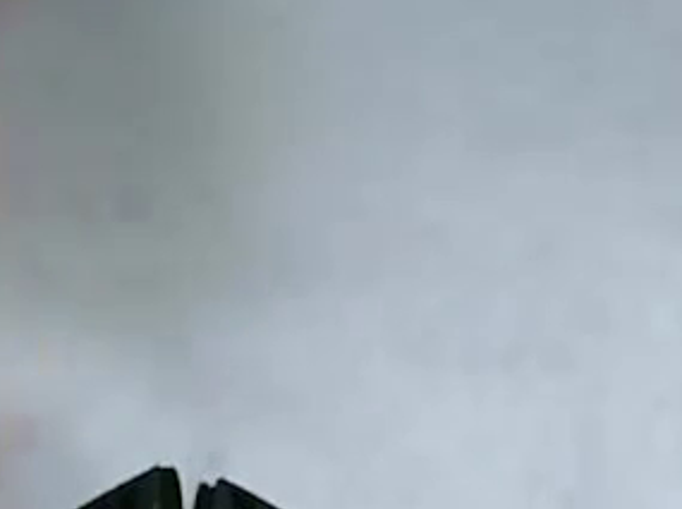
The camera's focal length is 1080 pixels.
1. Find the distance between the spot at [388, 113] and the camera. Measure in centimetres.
about 14.7 centimetres
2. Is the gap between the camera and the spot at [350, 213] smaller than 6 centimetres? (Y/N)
N
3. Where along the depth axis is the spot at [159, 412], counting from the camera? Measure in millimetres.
about 149 millimetres
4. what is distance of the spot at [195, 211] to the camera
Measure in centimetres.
about 14.6 centimetres
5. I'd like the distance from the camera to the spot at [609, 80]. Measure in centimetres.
about 14.9 centimetres
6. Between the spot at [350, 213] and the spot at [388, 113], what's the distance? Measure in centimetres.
about 1.4 centimetres
